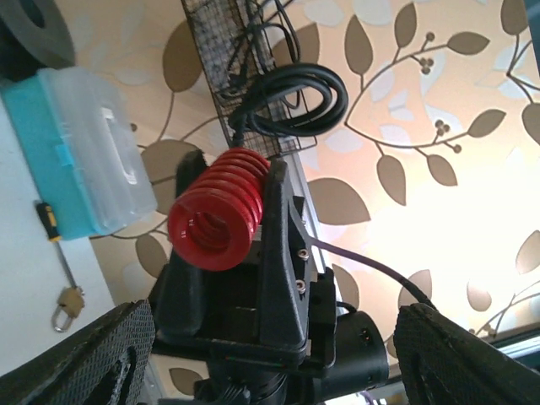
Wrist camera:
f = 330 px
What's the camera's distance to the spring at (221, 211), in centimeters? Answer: 10 cm
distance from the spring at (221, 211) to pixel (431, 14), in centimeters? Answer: 73 cm
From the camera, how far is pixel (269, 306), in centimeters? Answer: 13 cm
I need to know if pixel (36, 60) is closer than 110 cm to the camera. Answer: yes
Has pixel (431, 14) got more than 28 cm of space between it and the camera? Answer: yes
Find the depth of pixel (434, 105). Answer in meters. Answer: 0.66 m
